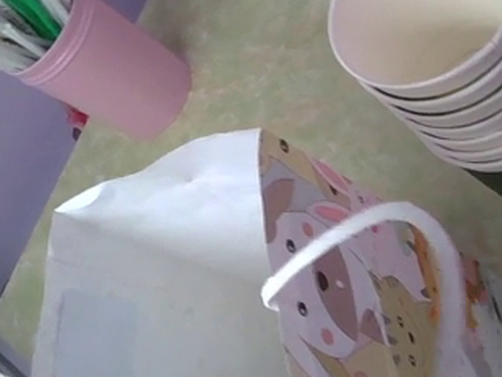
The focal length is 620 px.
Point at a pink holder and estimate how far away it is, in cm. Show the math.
Position in the image: (106, 67)
Edges: (85, 112), (142, 30)
Size in the image = √((142 − 85)² + (112 − 30)²) = 100 px
True size ≈ 9.9 cm
Depth = focal length × true size ÷ size in the image = 620 × 9.9 ÷ 100 = 61.4 cm
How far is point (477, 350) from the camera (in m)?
0.299
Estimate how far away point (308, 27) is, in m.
0.599
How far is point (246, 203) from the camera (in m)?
0.261
